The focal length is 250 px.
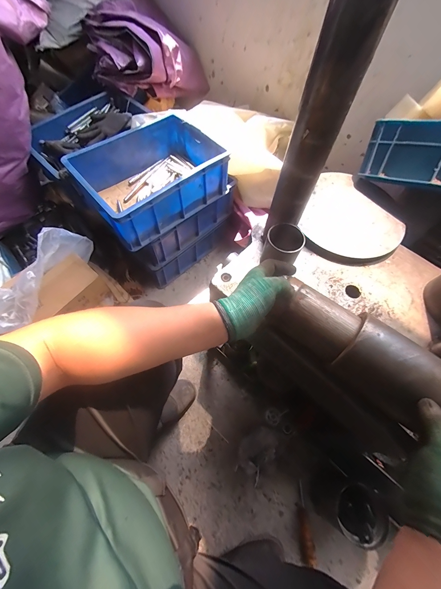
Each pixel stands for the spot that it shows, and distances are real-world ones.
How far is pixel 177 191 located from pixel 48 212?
697 mm

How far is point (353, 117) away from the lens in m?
0.83

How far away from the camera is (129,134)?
2.554 ft

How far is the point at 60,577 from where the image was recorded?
0.655 feet

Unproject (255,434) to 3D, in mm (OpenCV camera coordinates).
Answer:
(102, 412, 742)

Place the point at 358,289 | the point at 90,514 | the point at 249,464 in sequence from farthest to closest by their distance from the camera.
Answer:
the point at 249,464, the point at 358,289, the point at 90,514

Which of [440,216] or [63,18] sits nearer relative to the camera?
[440,216]

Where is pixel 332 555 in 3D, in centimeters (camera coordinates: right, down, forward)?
(30.1, 69.8, 67.4)

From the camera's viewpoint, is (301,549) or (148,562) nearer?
(148,562)

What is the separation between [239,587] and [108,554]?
27.2cm

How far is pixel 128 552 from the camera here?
269 millimetres

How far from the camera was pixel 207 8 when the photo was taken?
885mm

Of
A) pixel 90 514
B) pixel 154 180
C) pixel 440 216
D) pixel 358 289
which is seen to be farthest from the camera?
pixel 154 180

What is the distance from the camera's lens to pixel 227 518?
684 millimetres

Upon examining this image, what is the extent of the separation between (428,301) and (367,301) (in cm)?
12.1

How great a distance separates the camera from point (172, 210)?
0.74 meters

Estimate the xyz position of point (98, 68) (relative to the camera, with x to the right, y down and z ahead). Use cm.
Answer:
(-43.7, -80.5, 89.9)

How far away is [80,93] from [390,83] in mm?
1119

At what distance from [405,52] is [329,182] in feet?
1.34

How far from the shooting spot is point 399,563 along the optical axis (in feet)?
0.86

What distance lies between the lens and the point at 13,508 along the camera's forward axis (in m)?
0.19

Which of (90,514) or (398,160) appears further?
(398,160)

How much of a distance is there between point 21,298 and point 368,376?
745mm
